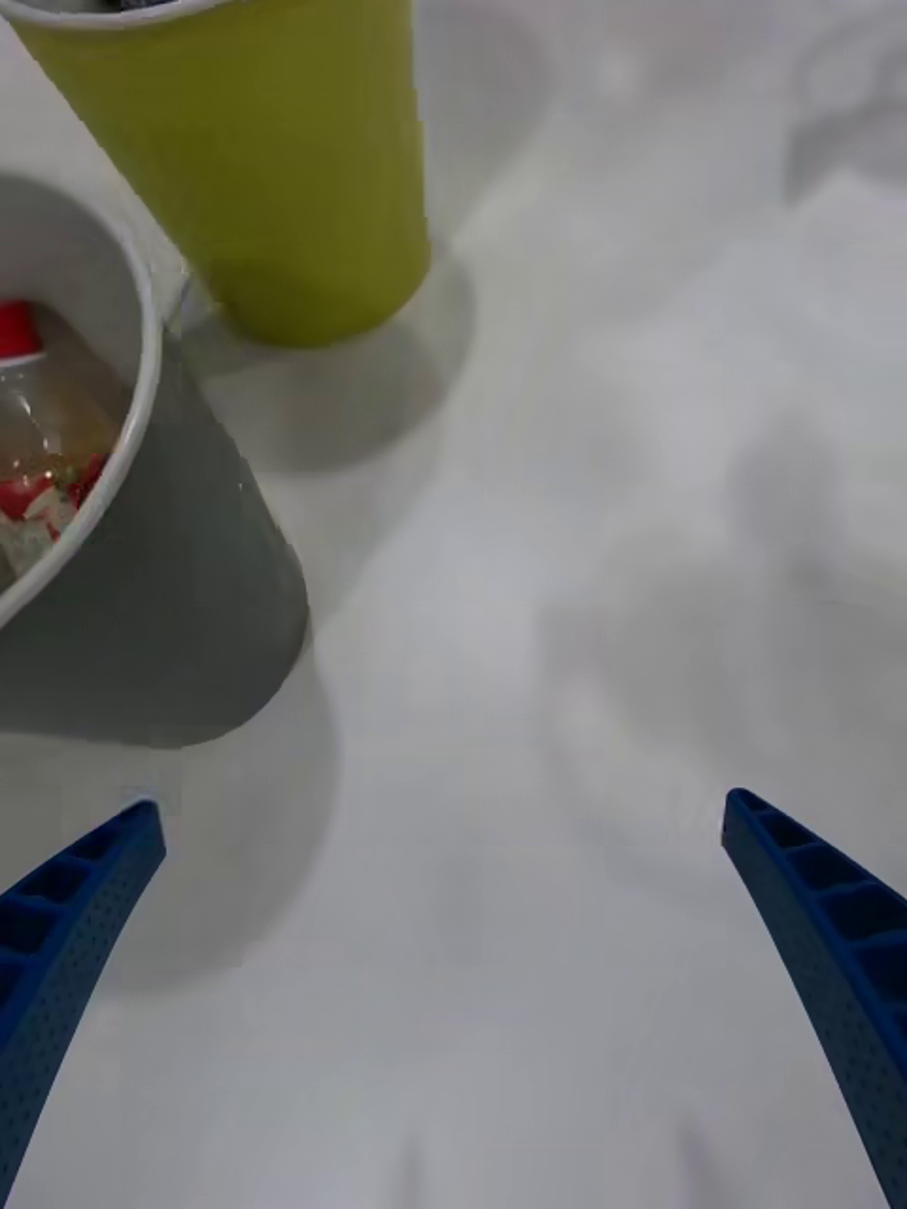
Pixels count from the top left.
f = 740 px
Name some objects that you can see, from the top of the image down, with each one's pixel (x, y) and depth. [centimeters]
- yellow-green bucket: [276, 142]; 34.8 cm
- plastic bottle with red cap: [57, 441]; 32.0 cm
- gray bucket: [172, 607]; 28.6 cm

